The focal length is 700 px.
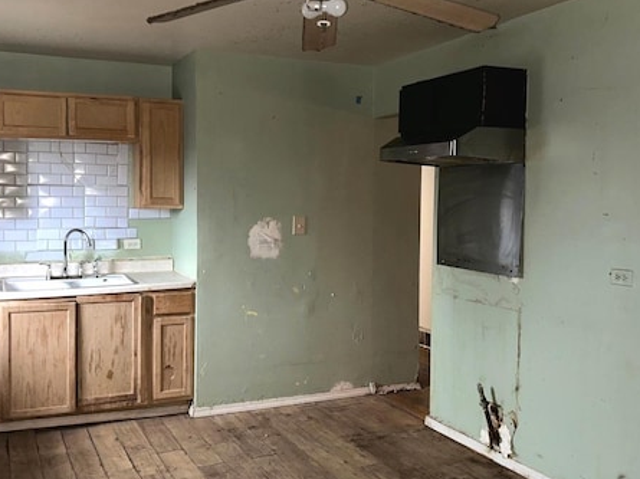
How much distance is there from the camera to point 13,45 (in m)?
4.31

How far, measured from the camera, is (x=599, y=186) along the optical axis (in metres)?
3.18

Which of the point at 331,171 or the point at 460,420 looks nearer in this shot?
the point at 460,420

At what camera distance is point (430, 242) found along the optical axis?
6.47m

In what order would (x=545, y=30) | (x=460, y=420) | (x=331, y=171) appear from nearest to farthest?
(x=545, y=30)
(x=460, y=420)
(x=331, y=171)

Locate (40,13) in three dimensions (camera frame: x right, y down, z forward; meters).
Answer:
(-1.43, -1.15, 3.55)

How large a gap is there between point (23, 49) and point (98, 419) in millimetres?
2387

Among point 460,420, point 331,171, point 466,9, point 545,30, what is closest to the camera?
point 466,9

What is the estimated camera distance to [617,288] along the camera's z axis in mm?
3091

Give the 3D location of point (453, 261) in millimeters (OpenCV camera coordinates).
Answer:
(764, 123, 4039)

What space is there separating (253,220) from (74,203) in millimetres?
1234

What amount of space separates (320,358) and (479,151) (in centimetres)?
207

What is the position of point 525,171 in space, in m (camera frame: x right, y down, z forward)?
(1.03, -0.34, 3.56)

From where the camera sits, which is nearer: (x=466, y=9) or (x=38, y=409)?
(x=466, y=9)

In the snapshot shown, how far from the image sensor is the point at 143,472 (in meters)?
3.61

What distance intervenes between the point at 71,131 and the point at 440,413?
286cm

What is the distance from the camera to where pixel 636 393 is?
3.02 m

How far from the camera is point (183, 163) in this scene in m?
4.65

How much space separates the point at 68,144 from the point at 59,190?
0.31m

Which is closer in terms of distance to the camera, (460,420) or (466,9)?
(466,9)

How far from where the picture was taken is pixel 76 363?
4.23m

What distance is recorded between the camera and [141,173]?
4.51m

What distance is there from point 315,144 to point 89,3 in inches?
73.0
